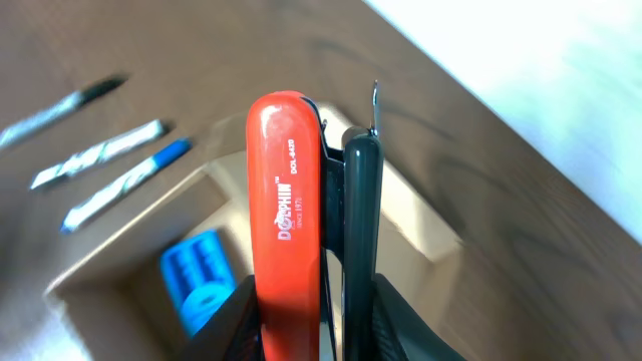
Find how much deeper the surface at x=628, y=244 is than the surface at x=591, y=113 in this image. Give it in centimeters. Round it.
6
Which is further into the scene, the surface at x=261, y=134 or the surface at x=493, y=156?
surface at x=493, y=156
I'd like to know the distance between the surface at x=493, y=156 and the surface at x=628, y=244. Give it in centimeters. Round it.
18
